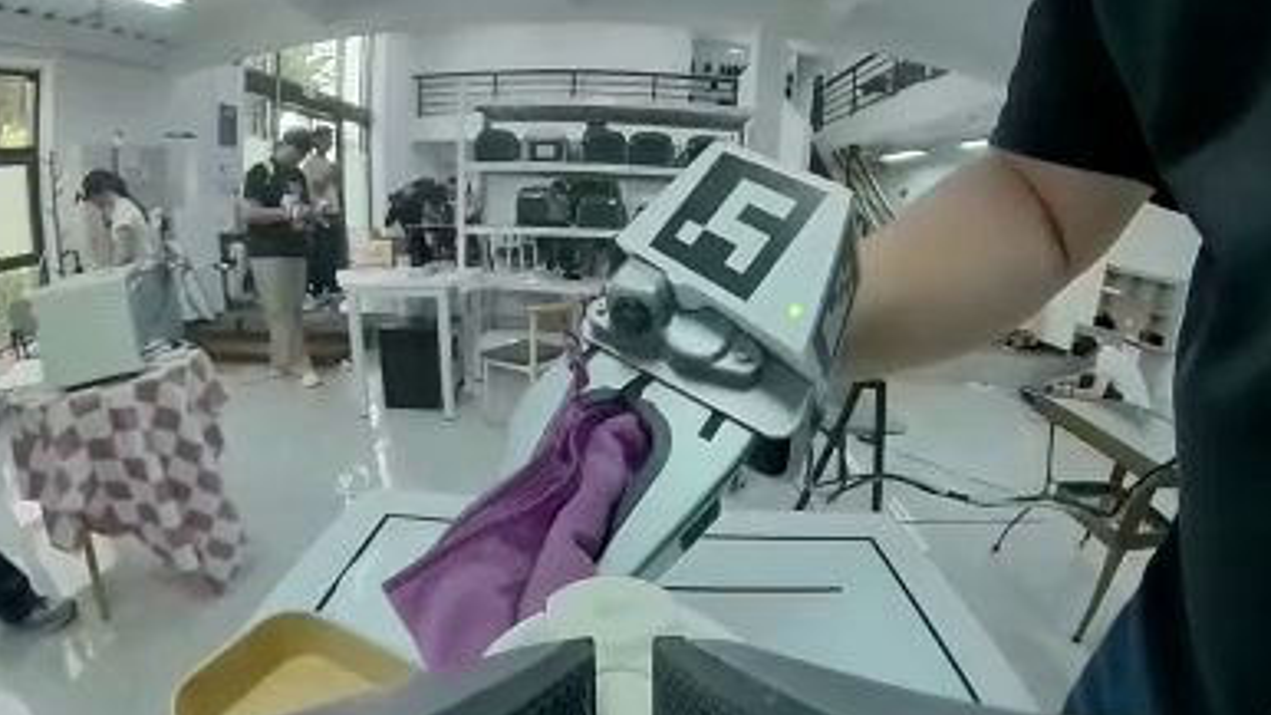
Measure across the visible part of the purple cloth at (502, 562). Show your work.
Physical size: about 12.0 cm
Edges: (424, 658), (631, 406)
Size in the image = sqrt((631 - 424)^2 + (658 - 406)^2) = 326 px
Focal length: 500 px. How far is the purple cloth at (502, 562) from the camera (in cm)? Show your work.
Distance from the camera = focal length * physical size / size in the image = 500 * 12.0 / 326 = 18.4 cm
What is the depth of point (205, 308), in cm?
408.2
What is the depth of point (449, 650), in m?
0.145
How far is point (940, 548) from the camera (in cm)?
188.9
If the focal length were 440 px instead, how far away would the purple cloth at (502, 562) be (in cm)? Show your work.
Distance from the camera = focal length * physical size / size in the image = 440 * 12.0 / 326 = 16.2 cm
